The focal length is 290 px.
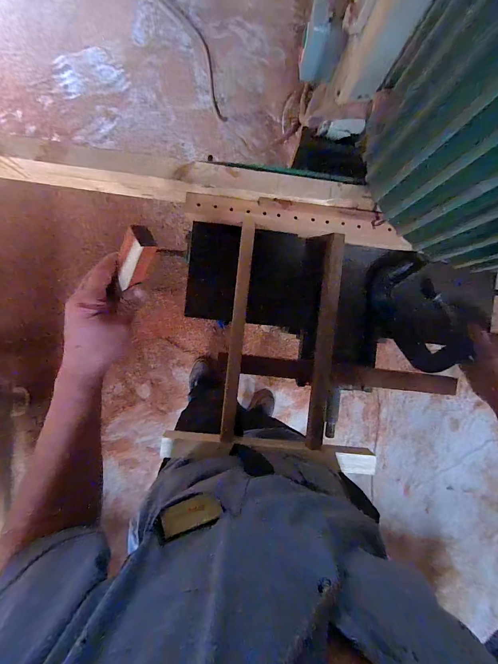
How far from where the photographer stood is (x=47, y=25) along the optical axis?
3.909 feet

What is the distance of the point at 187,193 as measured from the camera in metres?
0.41

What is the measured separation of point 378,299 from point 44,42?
1718 millimetres

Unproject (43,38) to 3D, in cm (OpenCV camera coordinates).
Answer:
(-85.1, -121.7, 119.6)

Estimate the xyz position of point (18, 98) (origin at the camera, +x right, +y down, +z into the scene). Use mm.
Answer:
(-959, -974, 1202)

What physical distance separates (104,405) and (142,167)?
1.26 meters

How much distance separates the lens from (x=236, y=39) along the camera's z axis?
1227 millimetres

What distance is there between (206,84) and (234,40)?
0.21 m

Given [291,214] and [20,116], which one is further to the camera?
[20,116]

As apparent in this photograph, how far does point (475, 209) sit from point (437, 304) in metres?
0.35

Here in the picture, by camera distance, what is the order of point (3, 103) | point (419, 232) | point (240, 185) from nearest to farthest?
point (419, 232), point (240, 185), point (3, 103)

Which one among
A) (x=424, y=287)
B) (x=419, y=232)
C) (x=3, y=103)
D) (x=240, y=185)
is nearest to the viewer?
(x=419, y=232)

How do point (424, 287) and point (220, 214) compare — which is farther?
point (424, 287)

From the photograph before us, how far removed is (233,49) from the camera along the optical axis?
1231mm

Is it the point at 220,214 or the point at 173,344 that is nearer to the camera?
the point at 220,214

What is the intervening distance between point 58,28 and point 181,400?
1.65m

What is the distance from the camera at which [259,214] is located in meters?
0.43

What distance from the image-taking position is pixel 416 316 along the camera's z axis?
48.4 centimetres

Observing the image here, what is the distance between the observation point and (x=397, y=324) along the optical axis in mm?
490

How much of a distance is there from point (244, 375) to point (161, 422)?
97.0 cm

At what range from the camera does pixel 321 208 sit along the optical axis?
0.42 meters

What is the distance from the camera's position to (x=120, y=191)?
44.1 centimetres

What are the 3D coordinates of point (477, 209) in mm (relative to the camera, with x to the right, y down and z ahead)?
(138, -74, 175)
